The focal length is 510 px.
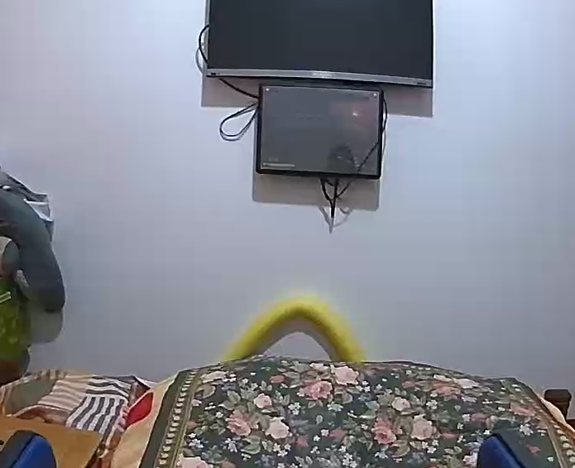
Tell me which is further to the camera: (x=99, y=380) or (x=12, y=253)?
(x=12, y=253)

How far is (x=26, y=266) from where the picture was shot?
1565 millimetres

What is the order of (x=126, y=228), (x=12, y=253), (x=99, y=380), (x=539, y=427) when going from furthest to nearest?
(x=126, y=228) → (x=12, y=253) → (x=99, y=380) → (x=539, y=427)

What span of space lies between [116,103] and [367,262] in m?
1.01

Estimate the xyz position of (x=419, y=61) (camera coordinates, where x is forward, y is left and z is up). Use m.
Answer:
(1.531, -0.421, 0.558)

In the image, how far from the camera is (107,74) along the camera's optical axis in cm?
161.7

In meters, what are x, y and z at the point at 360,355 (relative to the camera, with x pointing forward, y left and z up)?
(1.716, -0.256, -0.418)

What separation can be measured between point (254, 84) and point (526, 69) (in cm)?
95.0

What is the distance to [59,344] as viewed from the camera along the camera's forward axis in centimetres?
175.0

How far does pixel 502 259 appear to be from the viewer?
5.510ft

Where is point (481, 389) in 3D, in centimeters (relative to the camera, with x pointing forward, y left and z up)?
(92.9, -39.1, -30.2)

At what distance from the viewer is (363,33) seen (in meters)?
1.52

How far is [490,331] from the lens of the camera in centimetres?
171.7

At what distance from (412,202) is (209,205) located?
0.67 m

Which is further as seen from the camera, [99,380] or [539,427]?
[99,380]

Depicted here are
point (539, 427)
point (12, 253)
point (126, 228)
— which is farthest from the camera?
point (126, 228)

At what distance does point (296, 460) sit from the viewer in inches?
30.78

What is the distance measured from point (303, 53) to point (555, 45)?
3.044 feet

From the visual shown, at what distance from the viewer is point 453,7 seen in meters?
1.56

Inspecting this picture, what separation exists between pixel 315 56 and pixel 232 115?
1.088 ft

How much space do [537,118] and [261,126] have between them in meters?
0.96

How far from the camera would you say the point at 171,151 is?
1.65m

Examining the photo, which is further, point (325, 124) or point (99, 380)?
point (325, 124)
